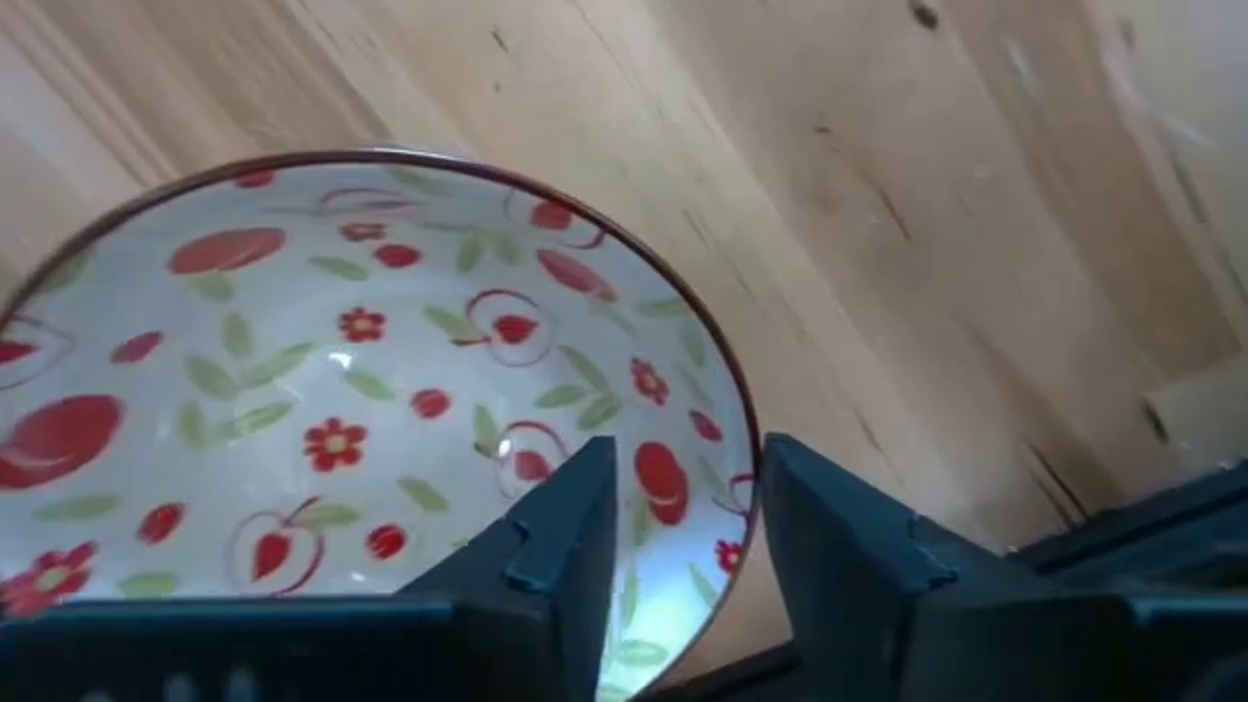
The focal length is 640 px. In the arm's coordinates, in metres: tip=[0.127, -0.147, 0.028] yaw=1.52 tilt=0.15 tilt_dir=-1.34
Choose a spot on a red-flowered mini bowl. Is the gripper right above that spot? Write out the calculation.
Red-flowered mini bowl: at (332, 340)
Going straight down, the gripper lands at: (700, 433)
Error right in the picture: about -0.075 m
Error up in the picture: about 0.011 m
Picture right, in the arm's axes = (cos(yaw), sin(yaw)) = (cos(1.52), sin(1.52)) = (0.051, 0.999)
Picture up, in the arm's axes = (-sin(yaw), cos(yaw)) = (-0.999, 0.051)
Move = error right * picture right + error up * picture up = -0.075 * (0.051, 0.999) + 0.011 * (-0.999, 0.051) = (-0.015, -0.074) m
Goal = tip + move = (0.127, -0.147) + (-0.015, -0.074) = (0.112, -0.221) m
Distance to move = sqrt((-0.015)^2 + (-0.074)^2) = 0.076 m
Lined up (within 0.02 m)? 0.076 >= 0.02, so no
